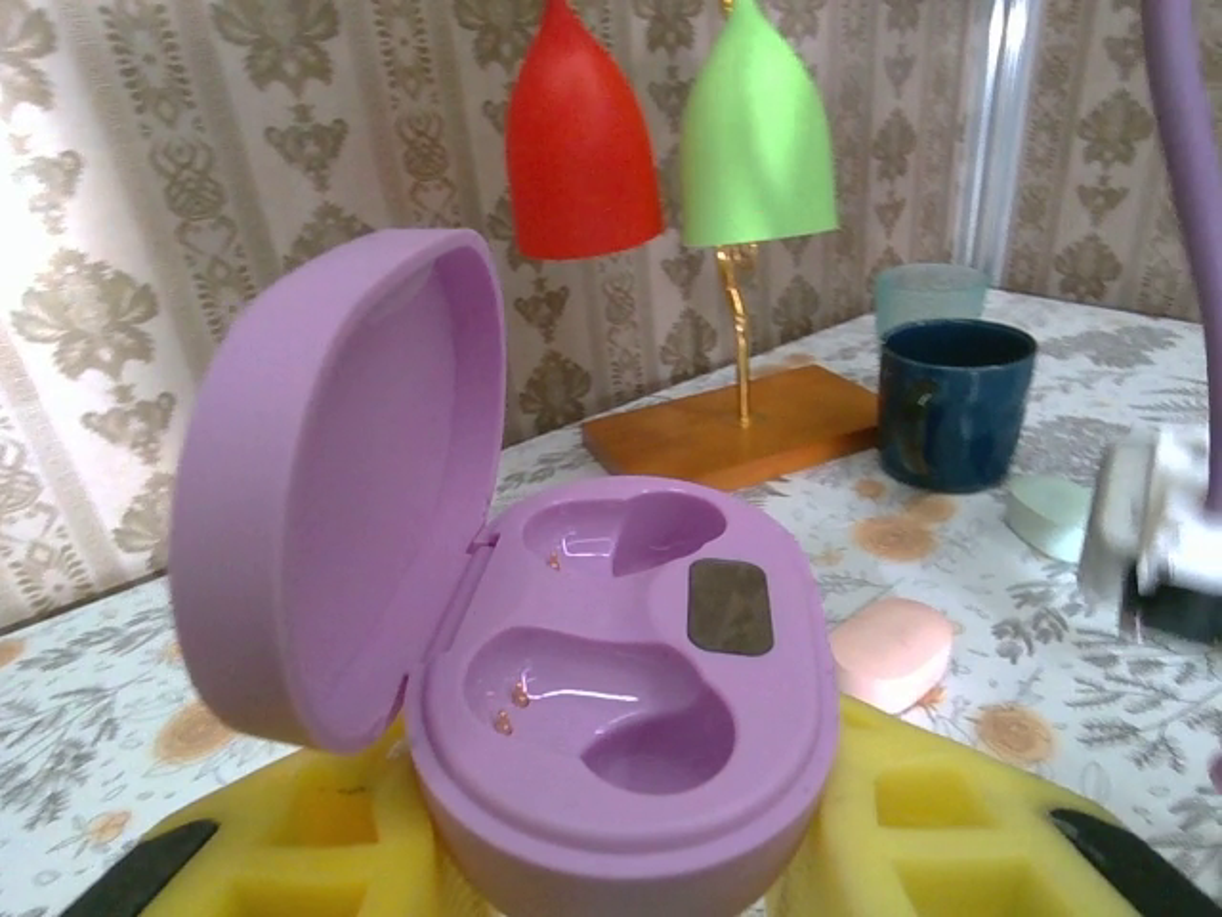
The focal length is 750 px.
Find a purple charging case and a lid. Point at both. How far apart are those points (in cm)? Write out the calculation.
Purple charging case: at (600, 658), depth ≈ 7.3 cm
Lid: at (337, 469), depth ≈ 6.9 cm
Gap in the image plane ≈ 3.1 cm
Depth gap = 7.3 − 6.9 = 0.4 cm
Straight-line distance = √(gap in the image plane² + depth gap²) = √(3.1² + 0.4²) = 3.1 cm
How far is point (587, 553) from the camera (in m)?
0.098
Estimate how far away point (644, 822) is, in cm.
5.4
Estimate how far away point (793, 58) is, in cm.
36.8
